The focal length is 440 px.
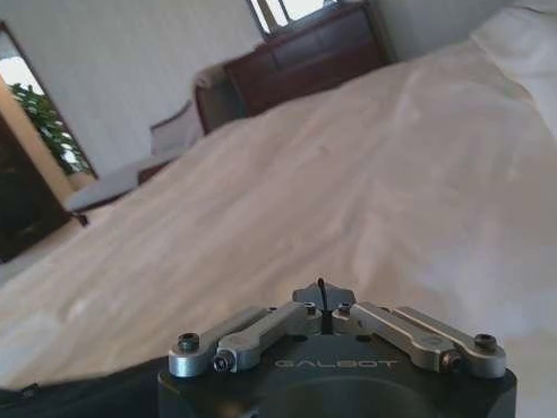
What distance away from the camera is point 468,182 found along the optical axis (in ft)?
1.724

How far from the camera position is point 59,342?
61.1 cm

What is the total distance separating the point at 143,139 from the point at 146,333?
407.8 centimetres

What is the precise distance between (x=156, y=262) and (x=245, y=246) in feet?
0.575

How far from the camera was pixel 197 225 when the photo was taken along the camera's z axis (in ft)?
2.652

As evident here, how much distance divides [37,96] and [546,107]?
5698 millimetres

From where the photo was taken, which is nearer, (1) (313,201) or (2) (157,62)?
(1) (313,201)

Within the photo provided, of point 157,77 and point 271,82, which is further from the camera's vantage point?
point 157,77

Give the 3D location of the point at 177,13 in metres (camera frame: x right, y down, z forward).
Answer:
(-0.846, -1.641, 3.694)

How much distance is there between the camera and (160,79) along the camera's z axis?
13.188ft

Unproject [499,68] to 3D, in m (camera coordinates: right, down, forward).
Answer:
(0.462, -0.293, 0.893)

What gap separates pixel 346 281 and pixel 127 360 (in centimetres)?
26.4

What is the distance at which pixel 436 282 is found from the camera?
0.386 metres

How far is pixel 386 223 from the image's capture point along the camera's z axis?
0.524 meters

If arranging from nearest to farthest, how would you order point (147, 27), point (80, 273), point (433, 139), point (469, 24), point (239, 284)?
point (239, 284)
point (433, 139)
point (80, 273)
point (469, 24)
point (147, 27)

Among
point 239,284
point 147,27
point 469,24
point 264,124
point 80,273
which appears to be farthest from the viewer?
point 147,27

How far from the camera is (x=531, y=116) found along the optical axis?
2.111 feet

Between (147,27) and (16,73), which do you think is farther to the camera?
(16,73)

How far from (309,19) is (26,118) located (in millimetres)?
3712

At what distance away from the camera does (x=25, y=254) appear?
4519 mm

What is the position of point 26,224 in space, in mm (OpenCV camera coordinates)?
(-2690, 169, 4855)

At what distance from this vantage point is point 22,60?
173.23 inches

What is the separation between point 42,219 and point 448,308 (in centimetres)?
539.5
